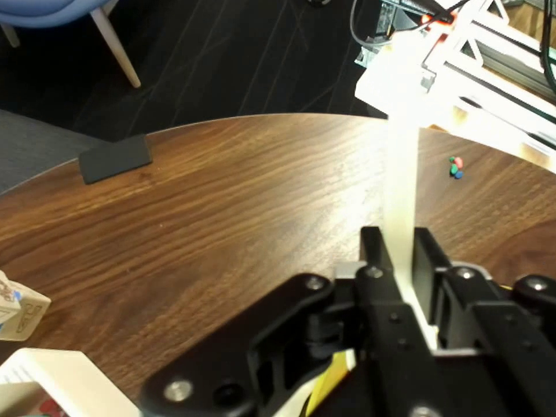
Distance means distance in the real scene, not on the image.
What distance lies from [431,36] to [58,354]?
49.0 centimetres

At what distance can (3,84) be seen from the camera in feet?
5.213

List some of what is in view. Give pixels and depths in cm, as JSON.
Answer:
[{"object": "handle", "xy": [401, 185], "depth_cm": 15.7}]

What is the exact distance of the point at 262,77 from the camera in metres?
1.539

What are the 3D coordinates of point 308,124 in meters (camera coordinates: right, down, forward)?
(0.024, -0.066, 0.334)

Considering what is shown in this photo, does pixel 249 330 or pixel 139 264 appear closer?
pixel 249 330

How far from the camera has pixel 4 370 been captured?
22.4cm

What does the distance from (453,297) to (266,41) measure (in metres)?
1.615

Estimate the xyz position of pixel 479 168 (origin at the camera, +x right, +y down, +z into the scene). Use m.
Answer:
(0.154, -0.031, 0.313)

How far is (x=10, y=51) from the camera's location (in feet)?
5.358

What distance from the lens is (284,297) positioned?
0.115 m

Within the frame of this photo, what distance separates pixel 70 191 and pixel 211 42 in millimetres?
1423

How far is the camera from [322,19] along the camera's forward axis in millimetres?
1624

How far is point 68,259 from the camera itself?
0.307m

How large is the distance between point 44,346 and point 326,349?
0.779 ft

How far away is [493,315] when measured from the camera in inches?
3.77

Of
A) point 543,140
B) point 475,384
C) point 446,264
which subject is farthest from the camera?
point 543,140

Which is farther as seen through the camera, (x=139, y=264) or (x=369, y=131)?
(x=369, y=131)
